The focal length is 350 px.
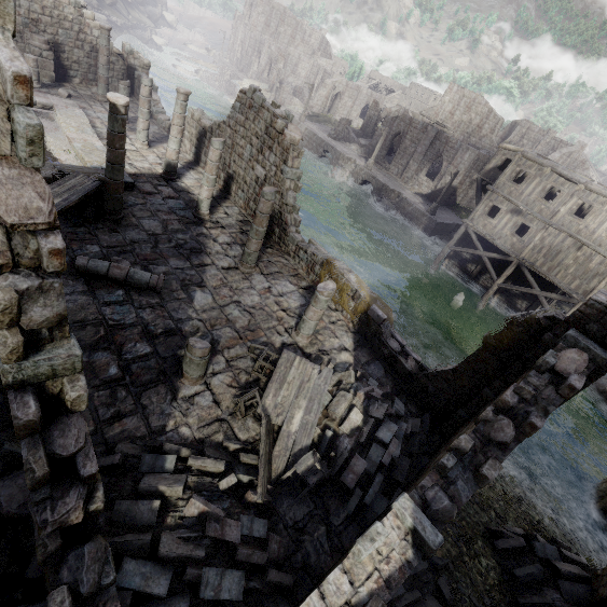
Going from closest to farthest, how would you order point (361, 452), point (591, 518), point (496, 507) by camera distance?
point (361, 452), point (496, 507), point (591, 518)

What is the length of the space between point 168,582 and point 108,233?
1022cm

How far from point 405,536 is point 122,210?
43.5 feet

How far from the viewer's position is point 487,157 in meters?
38.3

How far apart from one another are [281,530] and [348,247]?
21938 millimetres

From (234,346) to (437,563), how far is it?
23.9ft

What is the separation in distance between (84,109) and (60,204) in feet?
40.3

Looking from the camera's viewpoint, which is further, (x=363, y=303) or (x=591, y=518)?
(x=591, y=518)

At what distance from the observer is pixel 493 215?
93.3 feet

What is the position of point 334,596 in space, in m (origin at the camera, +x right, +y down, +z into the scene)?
(0.41, 3.82, 4.63)

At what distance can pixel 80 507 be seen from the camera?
170 inches

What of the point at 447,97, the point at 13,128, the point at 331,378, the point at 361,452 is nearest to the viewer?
the point at 13,128

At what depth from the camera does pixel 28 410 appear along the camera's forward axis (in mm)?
3866

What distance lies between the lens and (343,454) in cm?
816

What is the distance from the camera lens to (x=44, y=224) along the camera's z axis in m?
3.50

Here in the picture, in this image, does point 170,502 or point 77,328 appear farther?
point 77,328

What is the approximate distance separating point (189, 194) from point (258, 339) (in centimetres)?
883

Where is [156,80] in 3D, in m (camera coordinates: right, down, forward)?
(-18.68, -28.54, 43.40)

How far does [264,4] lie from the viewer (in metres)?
61.7

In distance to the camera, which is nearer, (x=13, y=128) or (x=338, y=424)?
(x=13, y=128)

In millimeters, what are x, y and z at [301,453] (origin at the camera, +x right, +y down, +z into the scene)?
(-43, 3389, 7952)

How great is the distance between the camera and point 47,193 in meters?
3.58

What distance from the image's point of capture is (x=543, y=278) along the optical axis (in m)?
24.9
